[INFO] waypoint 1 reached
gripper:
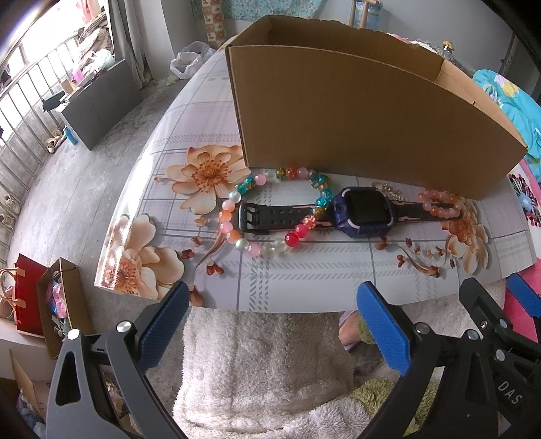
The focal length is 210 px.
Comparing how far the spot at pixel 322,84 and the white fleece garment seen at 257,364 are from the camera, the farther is the white fleece garment seen at 257,364.
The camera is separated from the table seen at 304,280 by 14.1 centimetres.
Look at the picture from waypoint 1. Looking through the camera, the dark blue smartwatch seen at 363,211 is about 14.7 centimetres away.
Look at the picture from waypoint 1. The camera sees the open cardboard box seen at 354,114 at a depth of 11.7 centimetres.
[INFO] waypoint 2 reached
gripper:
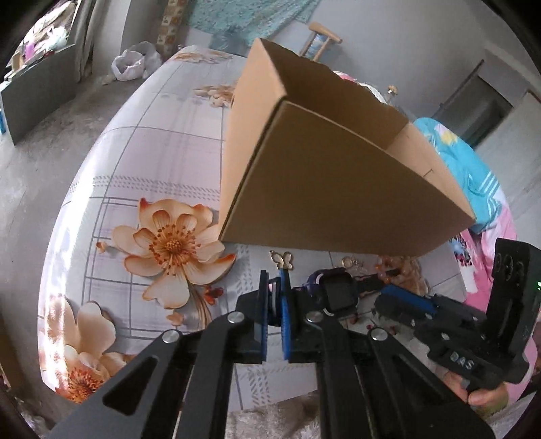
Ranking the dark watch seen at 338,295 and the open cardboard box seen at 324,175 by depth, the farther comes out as the dark watch.
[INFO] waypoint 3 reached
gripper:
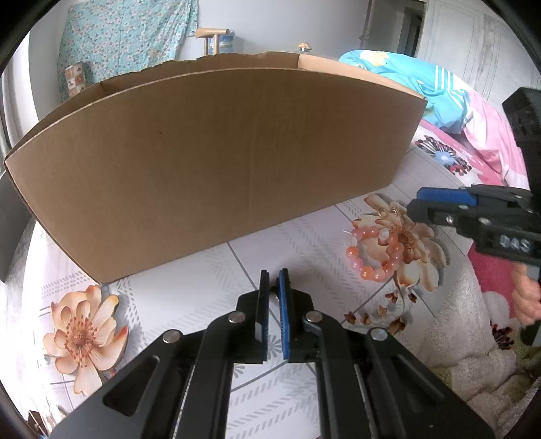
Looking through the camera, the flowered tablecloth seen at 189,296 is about 11.8 centimetres away.
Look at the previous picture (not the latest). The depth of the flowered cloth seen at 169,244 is 13.3 centimetres.
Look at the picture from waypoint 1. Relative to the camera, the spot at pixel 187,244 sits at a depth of 15.1 centimetres.
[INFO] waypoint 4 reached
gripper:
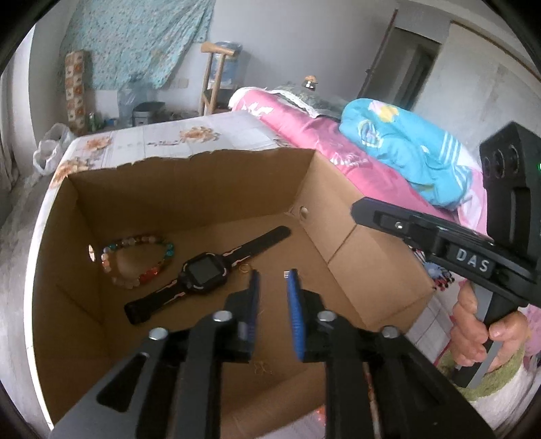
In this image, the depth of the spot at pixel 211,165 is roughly 20.5 centimetres.
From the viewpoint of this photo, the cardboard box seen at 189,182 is 20.7 centimetres away.
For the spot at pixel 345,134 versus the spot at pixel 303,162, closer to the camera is the spot at pixel 303,162.
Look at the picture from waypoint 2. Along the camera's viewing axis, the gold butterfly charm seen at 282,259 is 16.6 centimetres out.
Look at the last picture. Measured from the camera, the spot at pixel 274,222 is 30.6 centimetres away.
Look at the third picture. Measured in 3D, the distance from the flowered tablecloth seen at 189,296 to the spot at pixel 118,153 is 9.2 centimetres.
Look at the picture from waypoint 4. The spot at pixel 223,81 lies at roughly 142.5 centimetres from the camera.
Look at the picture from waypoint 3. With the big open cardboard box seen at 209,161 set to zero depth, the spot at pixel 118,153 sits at -2.7 centimetres.
